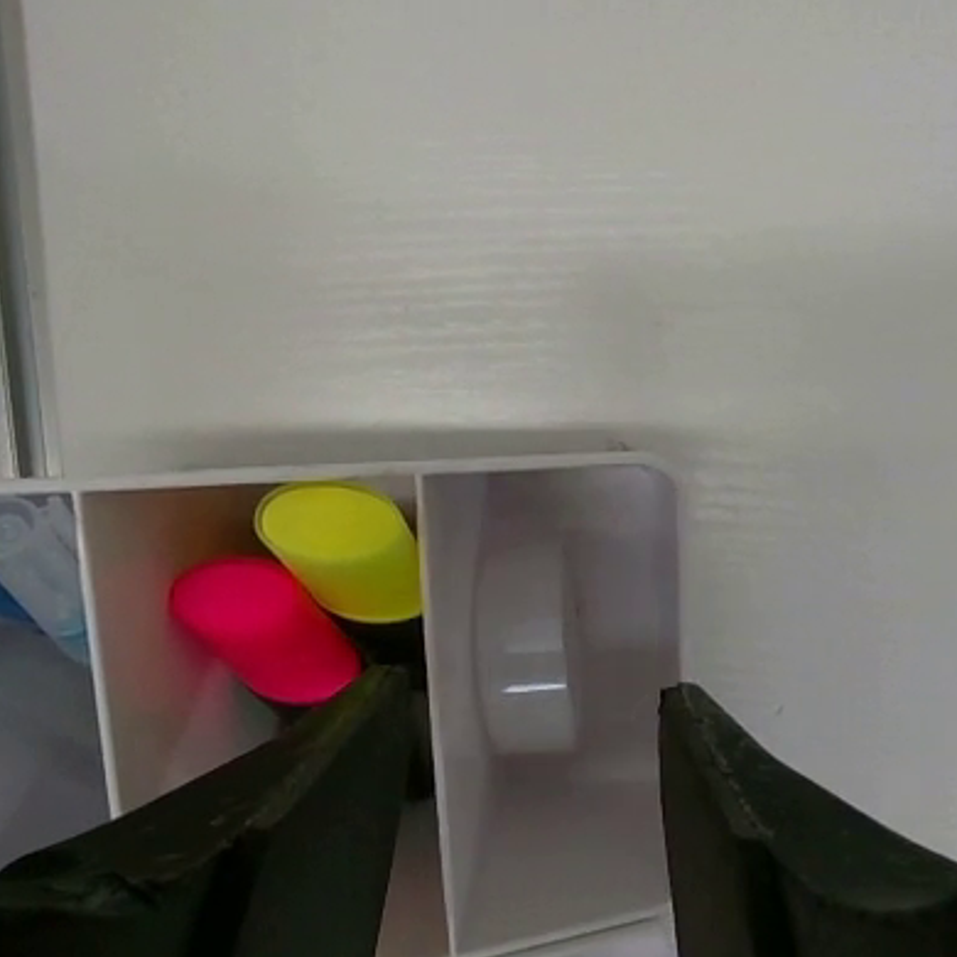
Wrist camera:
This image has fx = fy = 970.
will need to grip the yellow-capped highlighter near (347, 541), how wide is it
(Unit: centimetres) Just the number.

2.5

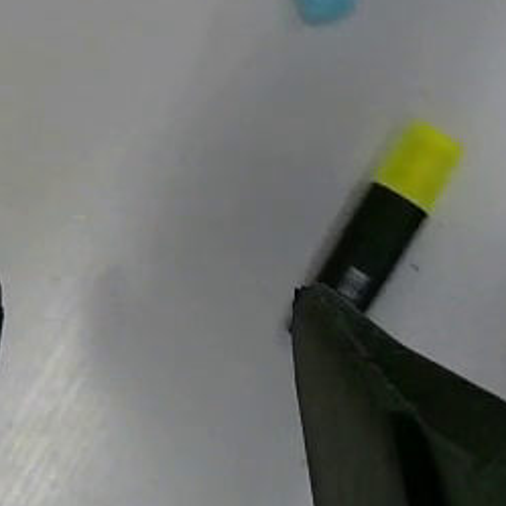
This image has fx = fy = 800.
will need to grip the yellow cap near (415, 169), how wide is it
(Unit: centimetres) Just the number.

2.6

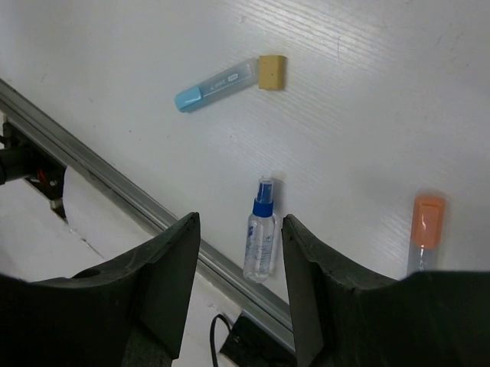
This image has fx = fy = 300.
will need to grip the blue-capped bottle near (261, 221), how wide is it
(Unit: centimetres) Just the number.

2.9

